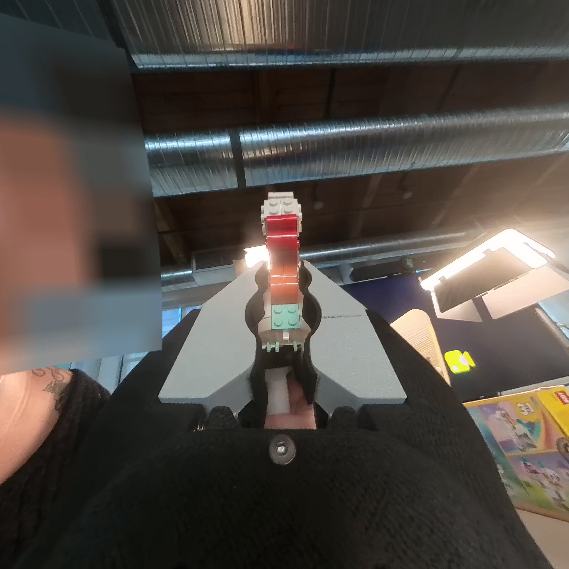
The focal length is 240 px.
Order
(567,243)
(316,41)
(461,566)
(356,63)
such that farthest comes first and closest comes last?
(567,243), (356,63), (316,41), (461,566)

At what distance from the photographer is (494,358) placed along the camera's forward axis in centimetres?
162.1

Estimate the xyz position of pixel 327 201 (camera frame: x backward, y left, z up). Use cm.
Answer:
(-303.3, -54.8, 105.6)

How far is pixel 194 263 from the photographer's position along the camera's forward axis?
3.33m

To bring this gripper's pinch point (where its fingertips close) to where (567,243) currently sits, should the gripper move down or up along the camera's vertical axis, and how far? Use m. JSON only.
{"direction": "up", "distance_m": 0.640}

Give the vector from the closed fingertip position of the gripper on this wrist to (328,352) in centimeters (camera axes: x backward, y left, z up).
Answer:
(7.6, -1.5, -3.6)

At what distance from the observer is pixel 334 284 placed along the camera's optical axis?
110 mm

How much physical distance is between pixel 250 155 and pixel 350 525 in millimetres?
2003

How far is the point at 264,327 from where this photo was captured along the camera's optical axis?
0.463 feet

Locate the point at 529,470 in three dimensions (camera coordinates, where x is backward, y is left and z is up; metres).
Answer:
(-0.329, -0.338, -0.257)

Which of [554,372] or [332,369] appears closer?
[332,369]

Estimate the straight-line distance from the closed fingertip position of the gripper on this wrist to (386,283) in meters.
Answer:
1.97

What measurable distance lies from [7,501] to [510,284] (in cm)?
97.7

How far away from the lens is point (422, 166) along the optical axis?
2151mm

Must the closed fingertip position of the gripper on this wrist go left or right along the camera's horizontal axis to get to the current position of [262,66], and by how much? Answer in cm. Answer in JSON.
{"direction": "left", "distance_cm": 13.5}

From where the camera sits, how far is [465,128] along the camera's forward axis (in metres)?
1.95

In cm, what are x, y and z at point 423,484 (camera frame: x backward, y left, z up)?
(-4.5, -2.6, -3.8)

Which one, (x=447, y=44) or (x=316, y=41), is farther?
(x=447, y=44)

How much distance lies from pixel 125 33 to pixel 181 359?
1.92 meters

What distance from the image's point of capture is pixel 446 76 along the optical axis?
2233 mm

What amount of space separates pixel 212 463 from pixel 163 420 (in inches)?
0.75

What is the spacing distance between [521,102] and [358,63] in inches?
92.11

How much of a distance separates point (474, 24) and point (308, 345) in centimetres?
245.5

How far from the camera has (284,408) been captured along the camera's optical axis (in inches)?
7.69

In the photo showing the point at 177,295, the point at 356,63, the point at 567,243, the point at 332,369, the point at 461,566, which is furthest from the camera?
the point at 567,243

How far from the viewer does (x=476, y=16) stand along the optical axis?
145.6cm

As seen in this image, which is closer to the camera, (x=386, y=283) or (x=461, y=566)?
(x=461, y=566)
